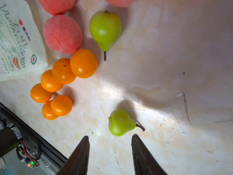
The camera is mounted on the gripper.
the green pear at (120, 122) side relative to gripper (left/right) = right
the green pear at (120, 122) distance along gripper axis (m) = 0.021
